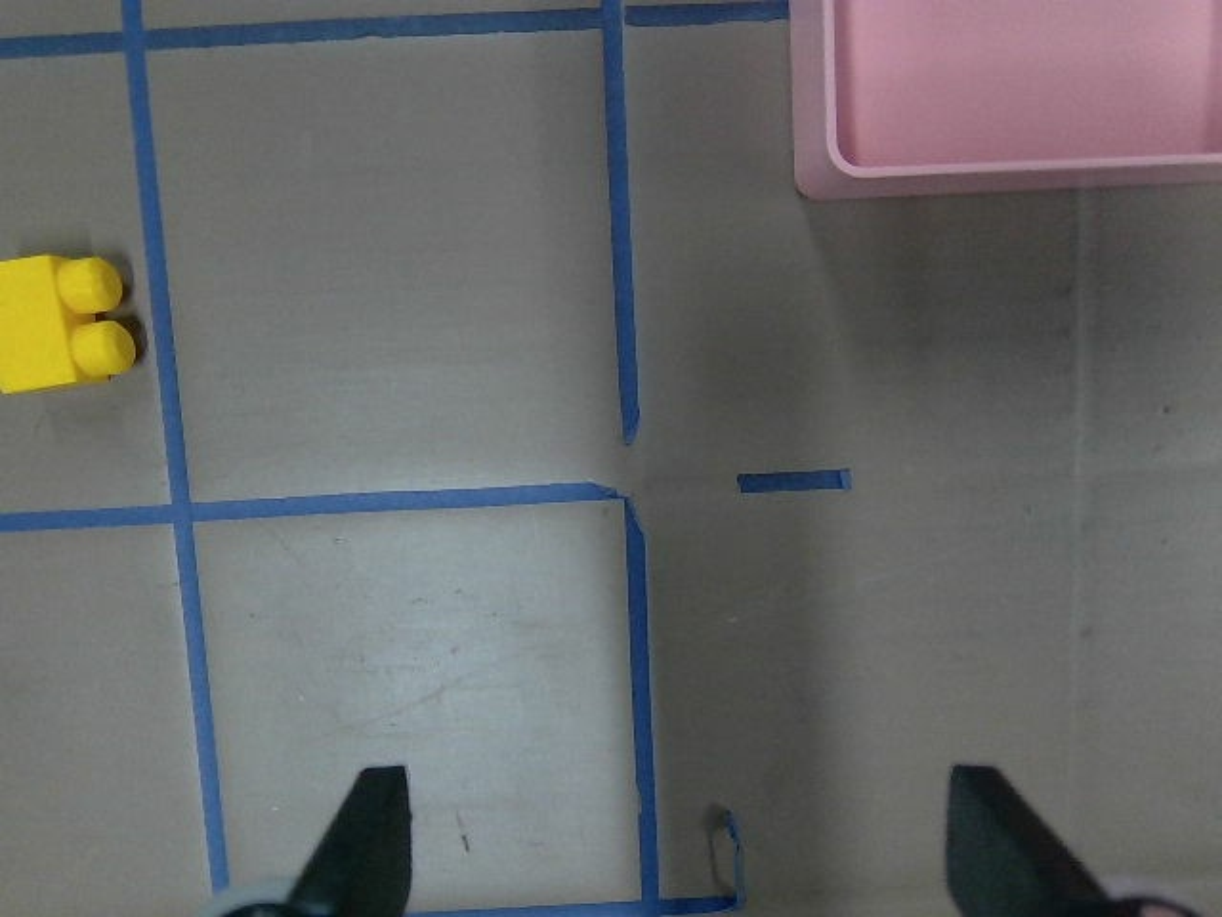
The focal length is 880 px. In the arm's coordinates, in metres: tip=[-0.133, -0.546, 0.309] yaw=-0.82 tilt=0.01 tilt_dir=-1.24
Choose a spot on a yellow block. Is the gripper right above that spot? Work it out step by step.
Yellow block: pixel (58, 344)
Going straight down, the gripper lands at: (634, 504)
Error right in the picture ≈ -0.282 m
Error up in the picture ≈ 0.086 m
Picture right, in the arm's axes = (cos(yaw), sin(yaw)) = (cos(-0.82), sin(-0.82)) = (0.682, -0.731)
Picture up, in the arm's axes = (-sin(yaw), cos(yaw)) = (0.731, 0.682)
Move = error right × picture right + error up × picture up = -0.282 × (0.682, -0.731) + 0.086 × (0.731, 0.682) = (-0.129, 0.265) m
Target = tip + move = (-0.133, -0.546) + (-0.129, 0.265) = (-0.262, -0.281) m
Distance to move = √((-0.129)² + 0.265²) = 0.295 m
Lined up (within 0.02 m)? 0.295 ≥ 0.02, so no
